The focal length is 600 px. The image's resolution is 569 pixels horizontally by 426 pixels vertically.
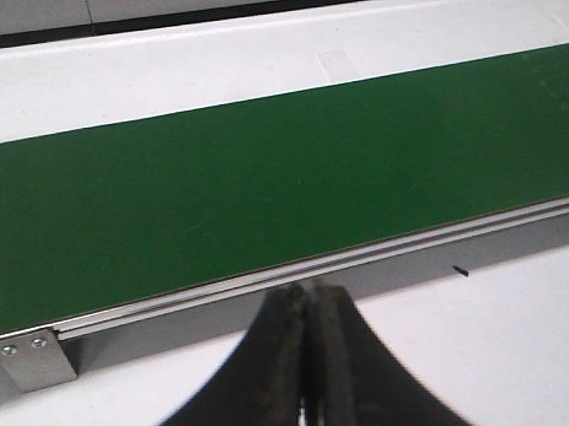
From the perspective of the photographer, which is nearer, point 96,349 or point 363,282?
point 96,349

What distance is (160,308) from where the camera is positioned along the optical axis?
14.31 inches

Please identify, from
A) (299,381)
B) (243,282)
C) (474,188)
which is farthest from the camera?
(474,188)

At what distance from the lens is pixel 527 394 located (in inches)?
15.51

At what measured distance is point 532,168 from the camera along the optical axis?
1.373 feet

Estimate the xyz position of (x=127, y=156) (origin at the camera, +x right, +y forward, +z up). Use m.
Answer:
(-0.109, 0.421, 0.039)

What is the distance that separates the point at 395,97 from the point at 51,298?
0.920 feet

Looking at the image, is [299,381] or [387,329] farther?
[387,329]

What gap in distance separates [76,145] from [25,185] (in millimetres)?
45

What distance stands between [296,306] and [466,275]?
14.26 inches

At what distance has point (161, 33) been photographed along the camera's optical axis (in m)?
0.610

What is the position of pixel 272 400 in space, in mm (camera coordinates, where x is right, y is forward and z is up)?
(-2, 79, -24)

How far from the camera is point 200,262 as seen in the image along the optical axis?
370 millimetres

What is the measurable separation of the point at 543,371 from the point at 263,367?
1.215 ft

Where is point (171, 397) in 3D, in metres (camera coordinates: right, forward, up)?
(-0.071, 0.391, -0.116)

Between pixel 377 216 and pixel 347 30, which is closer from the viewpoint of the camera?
pixel 377 216

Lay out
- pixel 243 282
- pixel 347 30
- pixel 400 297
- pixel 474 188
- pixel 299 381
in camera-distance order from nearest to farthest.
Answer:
pixel 299 381, pixel 243 282, pixel 474 188, pixel 400 297, pixel 347 30

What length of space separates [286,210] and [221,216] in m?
0.042

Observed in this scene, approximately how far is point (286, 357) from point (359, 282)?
1.172ft

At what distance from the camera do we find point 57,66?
1.888ft

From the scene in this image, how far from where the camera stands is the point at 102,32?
61.1 centimetres

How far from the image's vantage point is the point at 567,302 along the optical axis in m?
0.434

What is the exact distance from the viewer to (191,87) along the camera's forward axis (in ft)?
1.852
